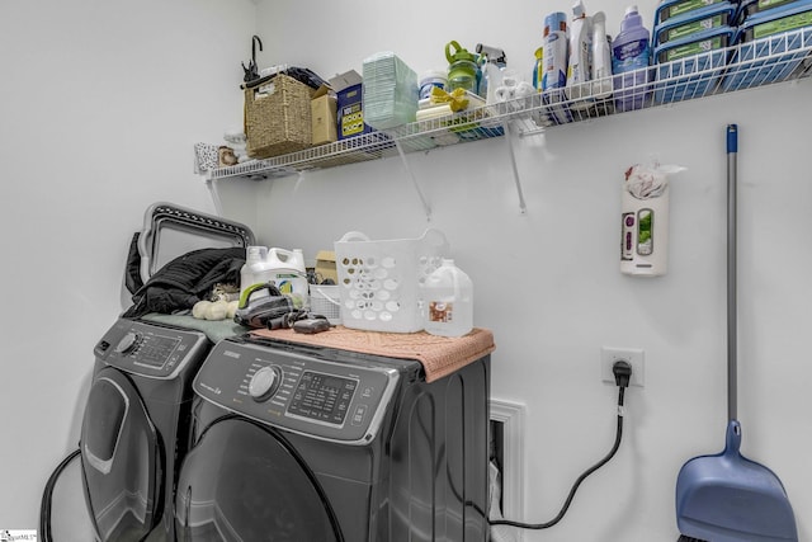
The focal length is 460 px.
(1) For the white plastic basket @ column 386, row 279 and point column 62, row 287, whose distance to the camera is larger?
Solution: point column 62, row 287
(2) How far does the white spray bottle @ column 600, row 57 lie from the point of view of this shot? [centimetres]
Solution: 132.6
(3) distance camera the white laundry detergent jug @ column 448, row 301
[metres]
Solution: 1.400
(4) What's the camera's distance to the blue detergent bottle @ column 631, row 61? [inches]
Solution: 51.7
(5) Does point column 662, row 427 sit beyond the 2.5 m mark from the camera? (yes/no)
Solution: no
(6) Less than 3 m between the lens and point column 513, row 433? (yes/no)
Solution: yes
